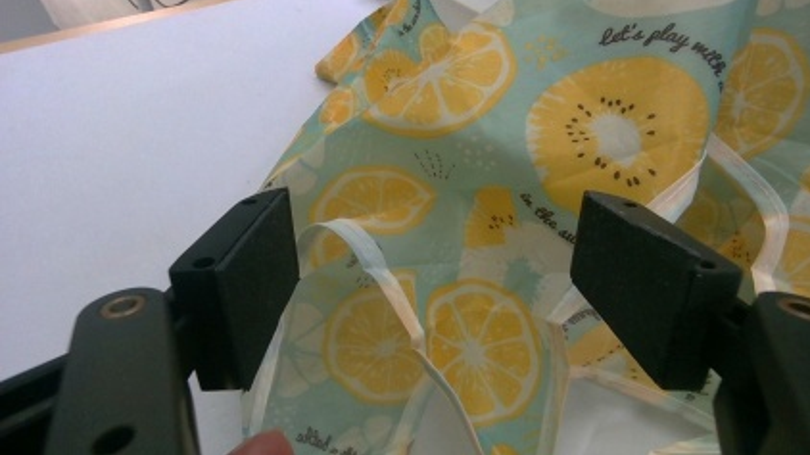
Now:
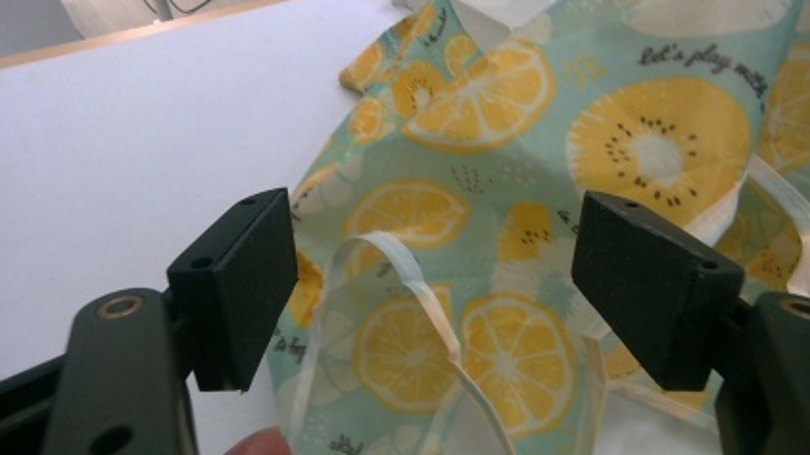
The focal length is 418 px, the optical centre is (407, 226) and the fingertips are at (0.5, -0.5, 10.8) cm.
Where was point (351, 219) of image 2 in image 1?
[316, 208]
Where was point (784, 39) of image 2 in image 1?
[742, 19]
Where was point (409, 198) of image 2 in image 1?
[375, 186]
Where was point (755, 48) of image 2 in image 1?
[712, 26]
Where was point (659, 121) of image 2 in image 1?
[618, 101]
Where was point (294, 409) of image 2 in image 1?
[257, 402]
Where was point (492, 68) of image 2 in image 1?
[454, 51]
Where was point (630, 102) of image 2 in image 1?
[590, 83]
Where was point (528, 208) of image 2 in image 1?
[493, 192]
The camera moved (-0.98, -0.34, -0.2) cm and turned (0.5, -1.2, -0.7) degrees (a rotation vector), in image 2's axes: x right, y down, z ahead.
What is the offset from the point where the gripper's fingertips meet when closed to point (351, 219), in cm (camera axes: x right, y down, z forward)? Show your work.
In image 1: (316, 208)
Lens distortion: small
Without the rotation = (316, 208) rotated by (-0.5, 1.2, 0.7) degrees = (325, 211)
Parallax in x = 325 - 351 = -26 px
Pixels from centre = 325 - 407 = -82 px
Depth = (focal length * move right - pixels from centre * move ahead) / parallax = (418 * (-0.98) - (-82) * (-0.2)) / (-26) = (-409.64 - 16.4) / (-26) = -426.04 / (-26) = 16.4 cm
Right of the camera = (x - centre x) * depth / focal length = (351 - 407) * 16.4 / 418 = -2.2 cm
Down from the camera = (y - centre y) * depth / focal length = (219 - 226) * 16.4 / 418 = -0.3 cm
From the fingertips = (right, down, depth) - fingertips = (-2.2, -0.3, 16.4) - (0.5, -0.5, 10.8) = (-2.7, 0.2, 5.6) cm
Would closing now pinch that exact spot? no
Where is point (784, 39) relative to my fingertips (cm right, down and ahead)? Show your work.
In image 1: (742, 19)
Lens distortion: small
Without the rotation = (742, 19) rotated by (-0.5, 1.2, 0.7) degrees = (758, 24)
Parallax in x = 758 - 784 = -26 px
Pixels from centre = 758 - 407 = 351 px
Depth = (focal length * move right - pixels from centre * move ahead) / parallax = (418 * (-0.98) - 351 * (-0.2)) / (-26) = (-409.64 - (-70.2)) / (-26) = -339.44 / (-26) = 13.1 cm
Right of the camera = (x - centre x) * depth / focal length = (784 - 407) * 13.1 / 418 = 11.8 cm
Down from the camera = (y - centre y) * depth / focal length = (39 - 226) * 13.1 / 418 = -5.9 cm
From the fingertips = (right, down, depth) - fingertips = (11.8, -5.9, 13.1) - (0.5, -0.5, 10.8) = (11.3, -5.4, 2.3) cm
Would closing now pinch that exact spot? no
